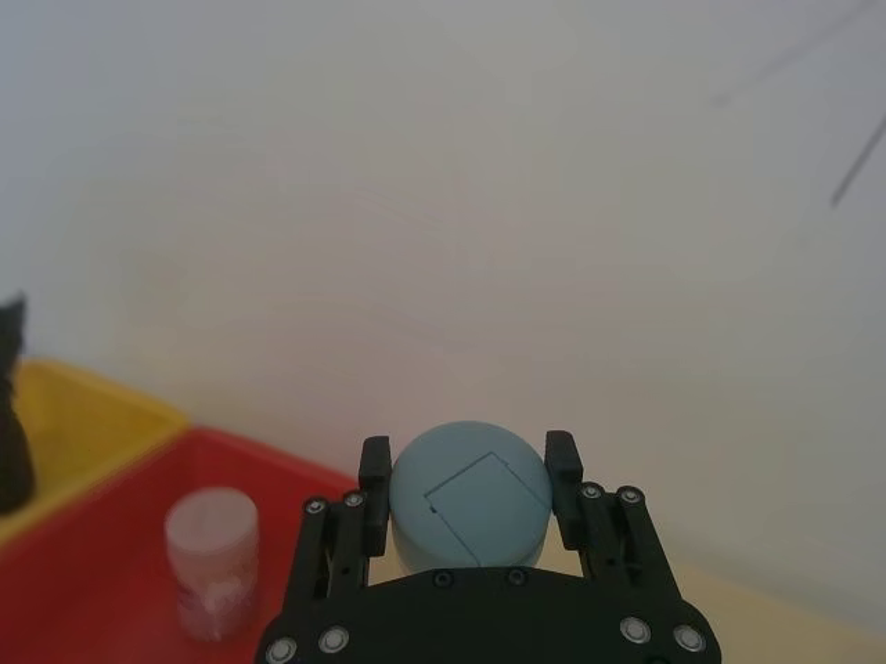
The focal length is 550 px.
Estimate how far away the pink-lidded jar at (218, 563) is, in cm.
30.1
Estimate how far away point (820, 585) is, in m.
0.357
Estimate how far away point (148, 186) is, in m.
0.469
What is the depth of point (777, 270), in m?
0.299
